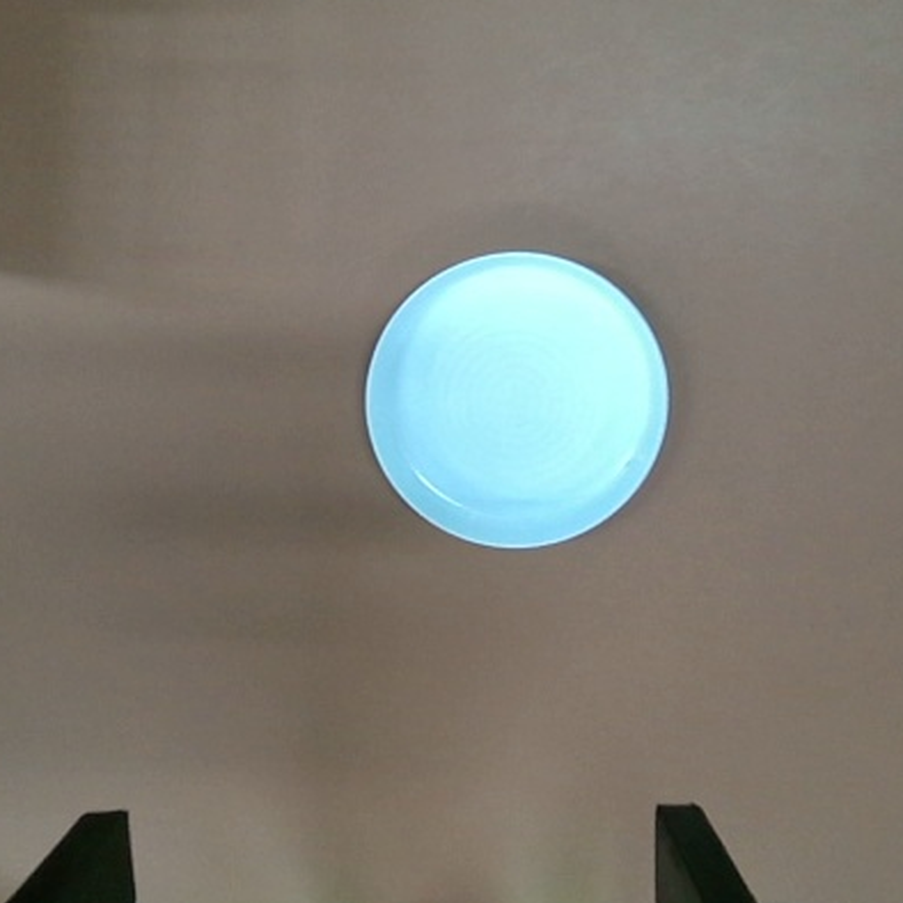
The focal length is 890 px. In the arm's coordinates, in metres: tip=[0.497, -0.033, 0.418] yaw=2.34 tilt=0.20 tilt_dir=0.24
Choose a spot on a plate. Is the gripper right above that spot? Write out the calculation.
Plate: pixel (516, 383)
Spot straight below the gripper: (495, 406)
Error right in the image ~ 0.014 m
Error up in the image ~ 0.014 m
Image right, in the arm's axes = (cos(yaw), sin(yaw)) = (cos(2.34), sin(2.34)) = (-0.696, 0.718)
Image up, in the arm's axes = (-sin(yaw), cos(yaw)) = (-0.718, -0.696)
Move = error right * image right + error up * image up = 0.014 * (-0.696, 0.718) + 0.014 * (-0.718, -0.696) = (-0.020, 0.000) m
New position = tip + move = (0.497, -0.033) + (-0.020, 0.000) = (0.477, -0.033) m
Distance to move = sqrt((-0.020)**2 + 0.000**2) = 0.02000 m
Lined up (within 0.02 m)? 0.02000 >= 0.02, so no
